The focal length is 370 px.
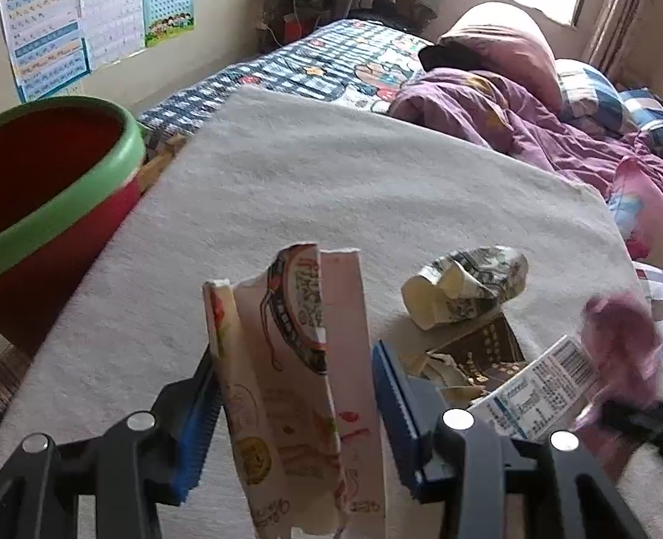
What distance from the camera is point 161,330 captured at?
210 millimetres

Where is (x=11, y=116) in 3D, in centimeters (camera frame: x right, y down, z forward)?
(-32.7, -15.6, 25.4)

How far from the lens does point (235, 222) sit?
0.908 feet

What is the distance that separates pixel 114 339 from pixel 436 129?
0.850 meters

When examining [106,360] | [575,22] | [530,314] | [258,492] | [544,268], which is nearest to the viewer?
[258,492]

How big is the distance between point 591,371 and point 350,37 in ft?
6.177

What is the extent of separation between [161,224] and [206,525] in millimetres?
211

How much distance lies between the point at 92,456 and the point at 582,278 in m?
0.397

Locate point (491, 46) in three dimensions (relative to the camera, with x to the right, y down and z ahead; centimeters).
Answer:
(67.2, -89.2, 122.5)

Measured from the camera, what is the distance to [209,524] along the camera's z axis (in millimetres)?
148

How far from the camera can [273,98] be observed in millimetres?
407

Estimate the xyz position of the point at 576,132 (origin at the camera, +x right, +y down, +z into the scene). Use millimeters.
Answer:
(973, -519, 1162)

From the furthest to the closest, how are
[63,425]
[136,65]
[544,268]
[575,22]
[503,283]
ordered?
[575,22] → [136,65] → [544,268] → [503,283] → [63,425]

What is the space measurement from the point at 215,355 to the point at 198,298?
157 millimetres

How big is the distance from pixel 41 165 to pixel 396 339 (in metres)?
0.396

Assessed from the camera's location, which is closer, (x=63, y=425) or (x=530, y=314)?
(x=63, y=425)

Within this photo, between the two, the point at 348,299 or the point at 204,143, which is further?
the point at 204,143

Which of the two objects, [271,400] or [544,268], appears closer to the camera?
[271,400]

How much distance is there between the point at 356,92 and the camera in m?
1.206

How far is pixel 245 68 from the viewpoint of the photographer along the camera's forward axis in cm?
117.7

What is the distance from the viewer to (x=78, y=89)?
1.259m

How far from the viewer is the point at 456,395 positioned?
0.204 meters

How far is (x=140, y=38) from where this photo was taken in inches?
56.74
